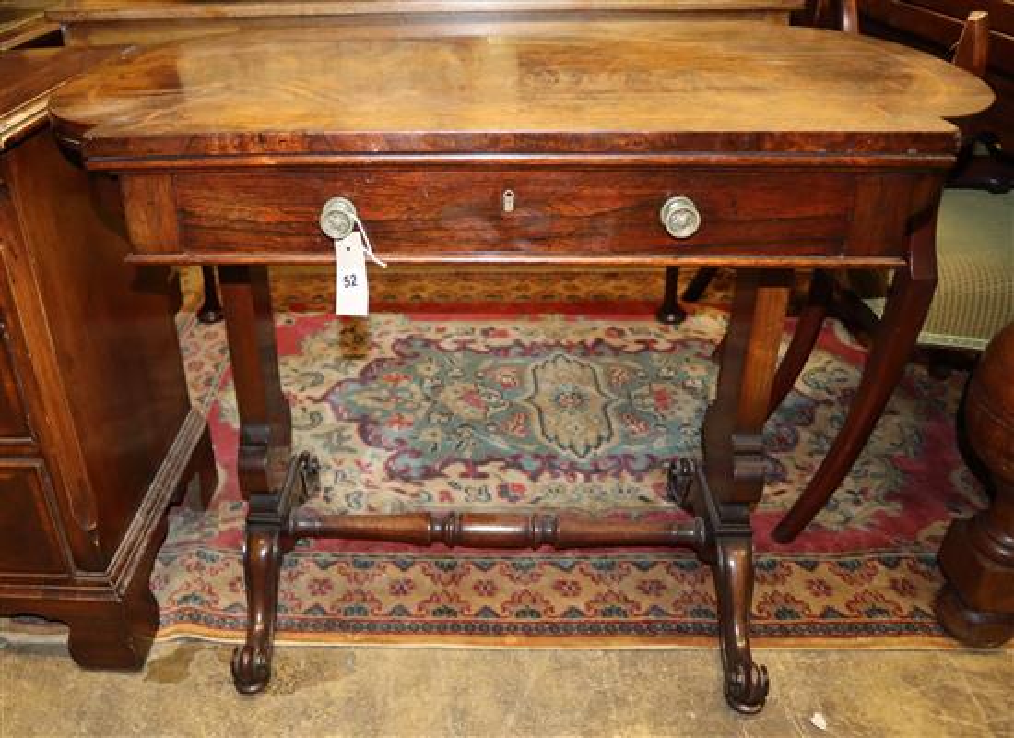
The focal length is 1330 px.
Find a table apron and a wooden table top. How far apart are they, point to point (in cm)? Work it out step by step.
Table apron: at (530, 216), depth ≈ 121.5 cm
Wooden table top: at (522, 96), depth ≈ 126.0 cm
Offset across the image ≈ 11.9 cm
Depth offset = 126.0 − 121.5 = 4.5 cm
Total distance = √(offset across the image² + depth offset²) = √(11.9² + 4.5²) = 12.7 cm
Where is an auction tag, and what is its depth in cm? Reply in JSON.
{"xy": [351, 277], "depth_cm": 123.0}
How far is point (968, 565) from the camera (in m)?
1.612
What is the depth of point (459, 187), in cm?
120.6
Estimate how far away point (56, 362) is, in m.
1.407
